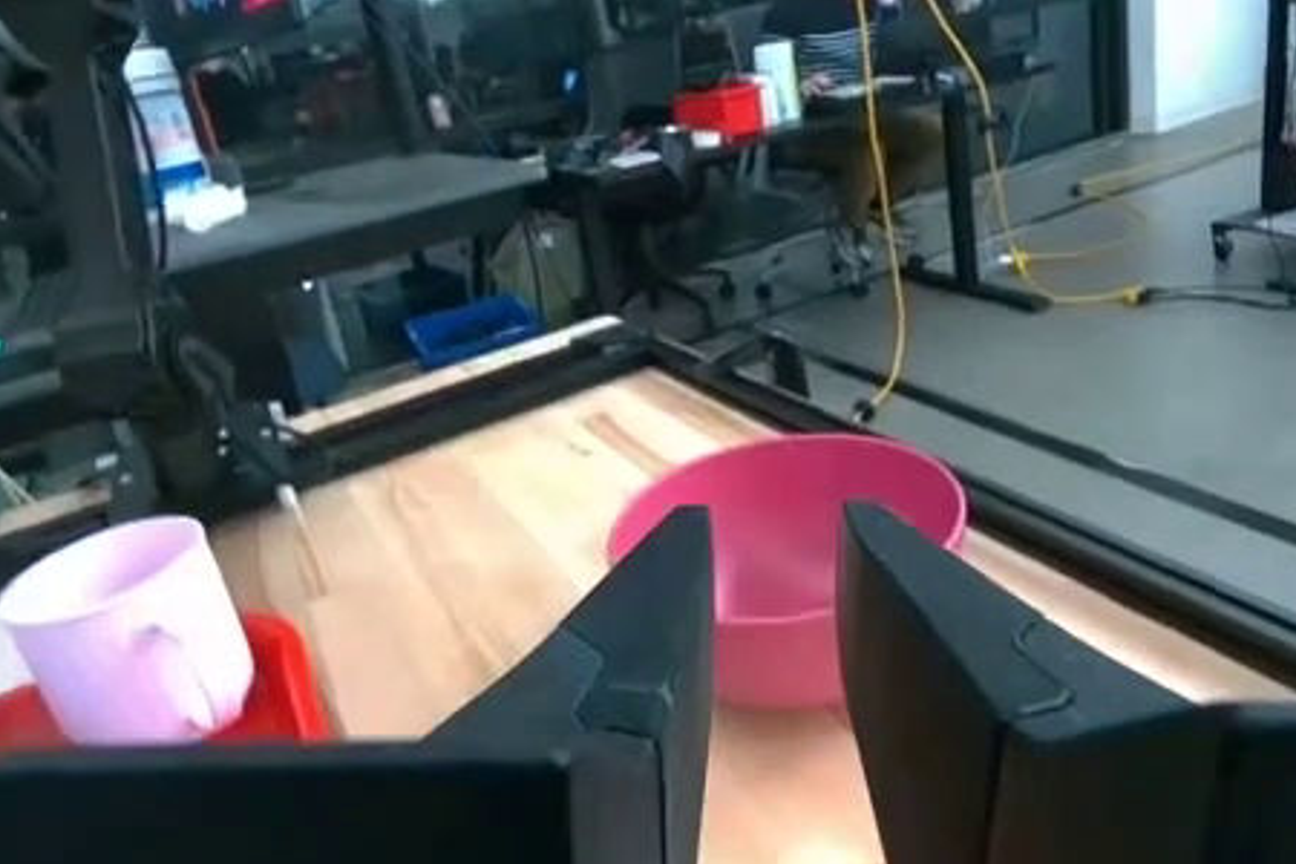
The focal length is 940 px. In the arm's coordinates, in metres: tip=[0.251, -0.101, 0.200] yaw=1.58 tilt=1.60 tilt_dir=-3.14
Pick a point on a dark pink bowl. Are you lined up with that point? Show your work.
Dark pink bowl: pixel (773, 488)
Where the gripper would land if lowered vertically: below the image
Error right in the image ≈ 0.005 m
Error up in the image ≈ 0.321 m
Image right, in the arm's axes = (cos(yaw), sin(yaw)) = (cos(1.58), sin(1.58)) = (-0.009, 1.000)
Image up, in the arm's axes = (-sin(yaw), cos(yaw)) = (-1.000, -0.009)
Move = error right × image right + error up × image up = 0.005 × (-0.009, 1.000) + 0.321 × (-1.000, -0.009) = (-0.321, 0.002) m
Target = tip + move = (0.251, -0.101) + (-0.321, 0.002) = (-0.070, -0.099) m
Length of the move = √((-0.321)² + 0.002²) = 0.321 m
Lined up (within 0.02 m)? 0.321 ≥ 0.02, so no
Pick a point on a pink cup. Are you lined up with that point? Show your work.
Pink cup: pixel (122, 620)
Where the gripper would land if lowered vertically: below the image
Error right in the image ≈ -0.277 m
Error up in the image ≈ 0.242 m
Image right, in the arm's axes = (cos(yaw), sin(yaw)) = (cos(1.58), sin(1.58)) = (-0.009, 1.000)
Image up, in the arm's axes = (-sin(yaw), cos(yaw)) = (-1.000, -0.009)
Move = error right × image right + error up × image up = -0.277 × (-0.009, 1.000) + 0.242 × (-1.000, -0.009) = (-0.240, -0.279) m
Target = tip + move = (0.251, -0.101) + (-0.240, -0.279) = (0.011, -0.380) m
Length of the move = √((-0.240)² + (-0.279)²) = 0.368 m
Lined up (within 0.02 m)? 0.368 ≥ 0.02, so no
